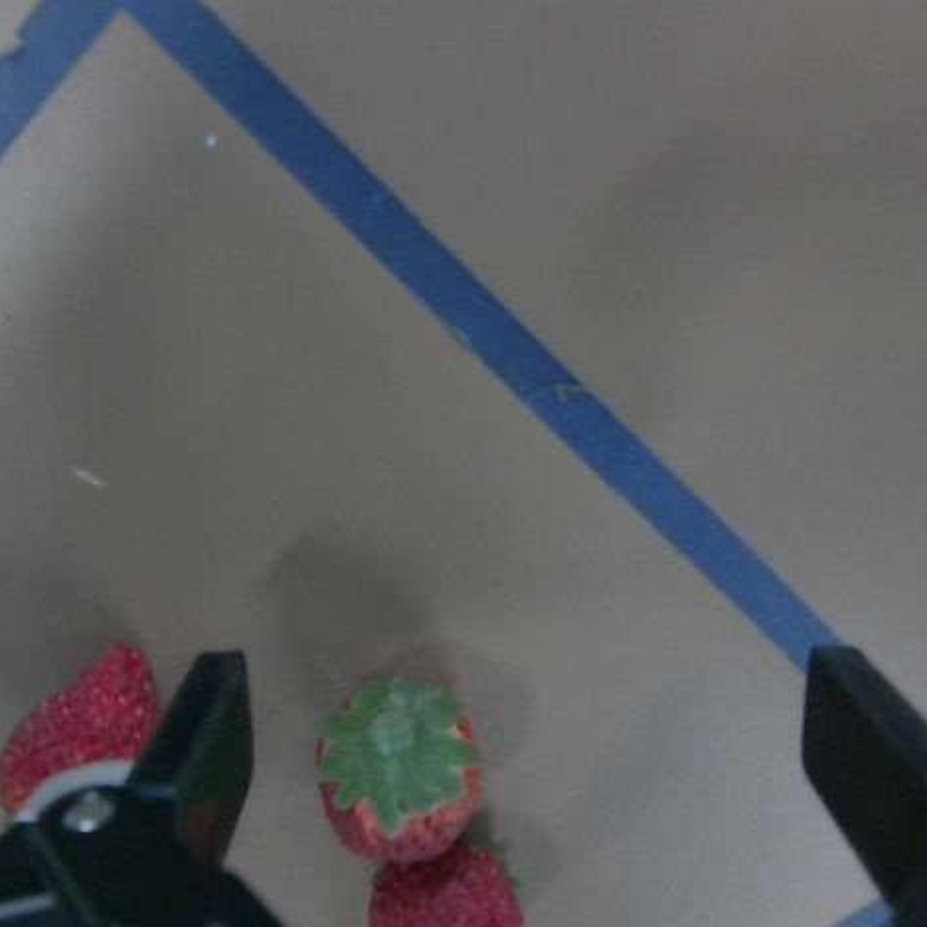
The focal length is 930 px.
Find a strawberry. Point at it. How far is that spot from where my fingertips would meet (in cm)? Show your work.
Where the fingertips would meet: pixel (523, 674), depth ≈ 15.9 cm
Strawberry: pixel (398, 759), depth ≈ 16.4 cm
Forward = object depth - fingertip depth = 16.4 - 15.9 = 0.5 cm
Right of the fingertips ≈ -2.2 cm
Down from the fingertips ≈ 1.6 cm
Distance = √(forward² + right² + down²) = √(0.5² + (-2.2)² + 1.6²) = 2.8 cm
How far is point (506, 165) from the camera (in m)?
0.15
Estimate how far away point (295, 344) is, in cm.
16.2
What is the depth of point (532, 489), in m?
0.17
